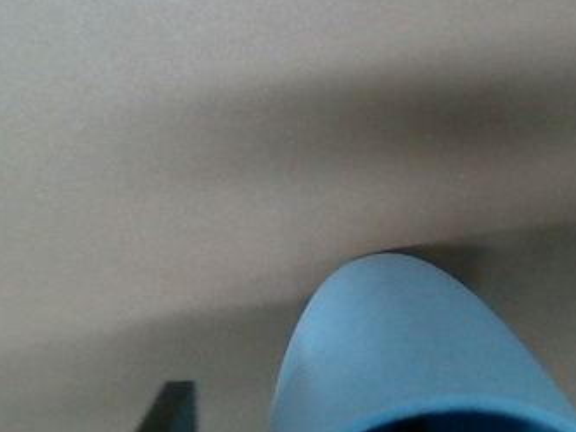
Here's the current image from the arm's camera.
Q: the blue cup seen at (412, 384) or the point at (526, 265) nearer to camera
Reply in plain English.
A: Looking at the blue cup seen at (412, 384) and the point at (526, 265), what sits nearer the lens is the blue cup seen at (412, 384).
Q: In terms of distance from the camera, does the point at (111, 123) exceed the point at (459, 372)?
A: Yes.
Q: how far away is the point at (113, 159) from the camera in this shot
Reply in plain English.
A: The camera is separated from the point at (113, 159) by 21.7 cm.
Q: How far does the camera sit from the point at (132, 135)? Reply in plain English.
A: From the viewpoint of this photo, the point at (132, 135) is 21.4 cm away.
